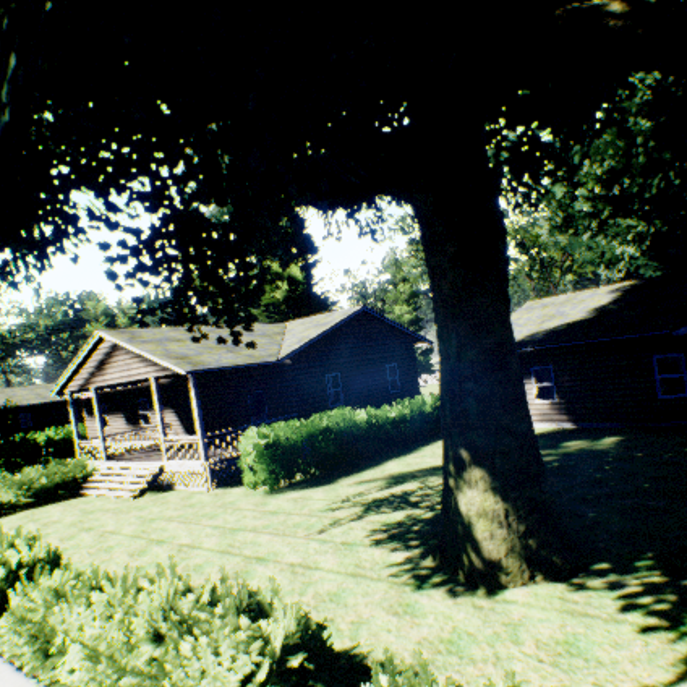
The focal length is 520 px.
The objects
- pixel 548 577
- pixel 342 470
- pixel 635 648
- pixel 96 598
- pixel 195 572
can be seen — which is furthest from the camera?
pixel 342 470

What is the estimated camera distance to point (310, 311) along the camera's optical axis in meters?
41.7

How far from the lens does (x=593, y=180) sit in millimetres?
29469

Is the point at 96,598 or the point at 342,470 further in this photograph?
the point at 342,470

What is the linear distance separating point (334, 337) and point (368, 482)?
9.97m

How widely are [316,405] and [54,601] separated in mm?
15961

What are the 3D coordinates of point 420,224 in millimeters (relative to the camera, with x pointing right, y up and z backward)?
(1406, 2093, -9360)

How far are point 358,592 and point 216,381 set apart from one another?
62.6ft

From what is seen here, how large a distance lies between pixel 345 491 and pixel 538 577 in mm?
8631

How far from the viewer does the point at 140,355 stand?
21.3 meters

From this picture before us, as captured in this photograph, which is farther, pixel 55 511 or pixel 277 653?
pixel 55 511

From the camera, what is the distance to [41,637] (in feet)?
25.4

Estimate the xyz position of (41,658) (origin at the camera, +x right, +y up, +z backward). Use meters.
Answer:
(-4.48, -4.72, -7.71)

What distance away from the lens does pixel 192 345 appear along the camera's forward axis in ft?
71.6

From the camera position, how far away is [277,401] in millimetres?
23703

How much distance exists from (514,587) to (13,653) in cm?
792

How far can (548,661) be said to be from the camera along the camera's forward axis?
5945mm

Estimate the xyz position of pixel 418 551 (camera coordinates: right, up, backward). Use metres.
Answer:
(1.54, -4.23, -10.13)

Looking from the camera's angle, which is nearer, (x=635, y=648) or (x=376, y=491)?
(x=635, y=648)

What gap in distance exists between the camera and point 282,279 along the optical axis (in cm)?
4007

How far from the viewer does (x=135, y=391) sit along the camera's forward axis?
103ft

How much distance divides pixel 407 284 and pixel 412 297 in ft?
5.98

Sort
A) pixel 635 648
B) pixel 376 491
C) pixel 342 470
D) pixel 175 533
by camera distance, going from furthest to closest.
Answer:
1. pixel 342 470
2. pixel 376 491
3. pixel 175 533
4. pixel 635 648
